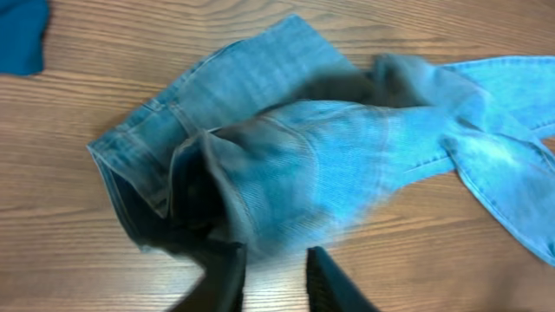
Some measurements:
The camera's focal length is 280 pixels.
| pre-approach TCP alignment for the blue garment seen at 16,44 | left 270 millimetres, then up 49 millimetres |
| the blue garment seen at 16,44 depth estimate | 287 millimetres |
